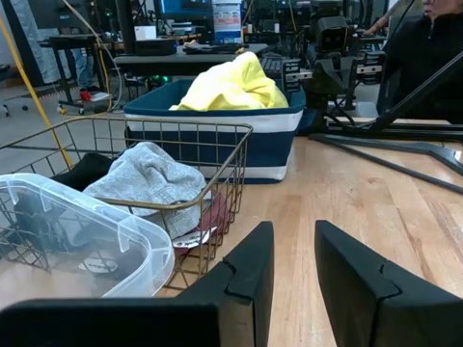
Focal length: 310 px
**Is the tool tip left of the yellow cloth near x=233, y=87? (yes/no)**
No

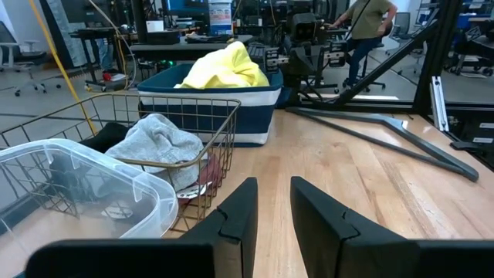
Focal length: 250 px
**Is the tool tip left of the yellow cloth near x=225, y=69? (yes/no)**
No

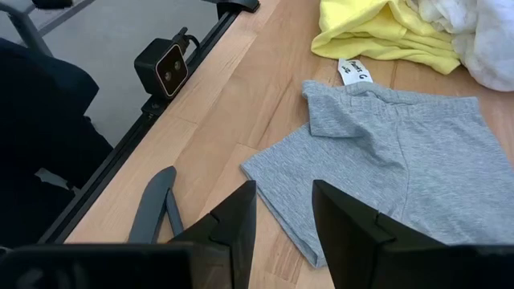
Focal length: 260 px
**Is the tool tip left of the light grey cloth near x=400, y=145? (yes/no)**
Yes

